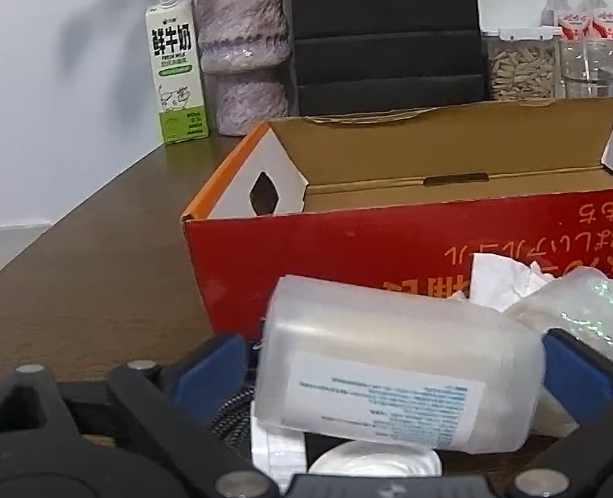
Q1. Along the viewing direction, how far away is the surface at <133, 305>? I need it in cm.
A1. About 33 cm.

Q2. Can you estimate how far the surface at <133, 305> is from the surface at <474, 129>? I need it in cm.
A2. About 31 cm.

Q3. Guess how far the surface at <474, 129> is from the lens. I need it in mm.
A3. About 419 mm.

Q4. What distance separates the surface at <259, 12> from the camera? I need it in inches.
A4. About 26 in.

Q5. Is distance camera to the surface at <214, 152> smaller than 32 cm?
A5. Nope.

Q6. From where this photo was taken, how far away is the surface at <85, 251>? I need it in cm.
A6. About 42 cm.

